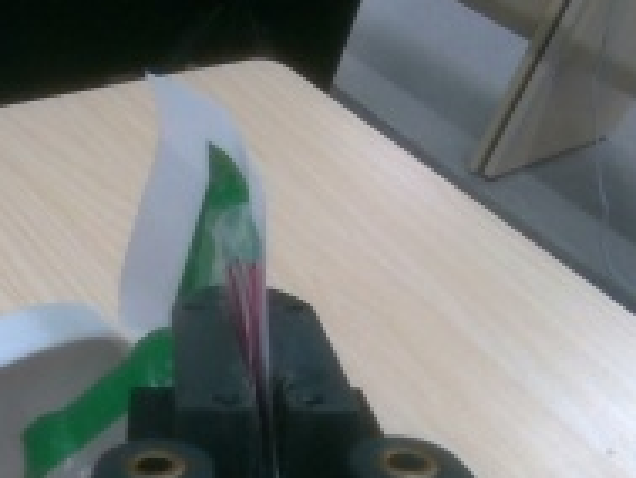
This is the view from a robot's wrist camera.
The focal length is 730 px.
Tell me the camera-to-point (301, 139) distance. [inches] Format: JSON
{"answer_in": 22}
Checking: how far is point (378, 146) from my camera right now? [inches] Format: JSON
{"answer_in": 23}
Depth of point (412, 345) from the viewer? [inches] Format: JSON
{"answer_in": 16}
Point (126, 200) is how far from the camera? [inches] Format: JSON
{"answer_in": 18}
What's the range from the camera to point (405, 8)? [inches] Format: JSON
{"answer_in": 101}
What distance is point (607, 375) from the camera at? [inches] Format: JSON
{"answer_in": 17}
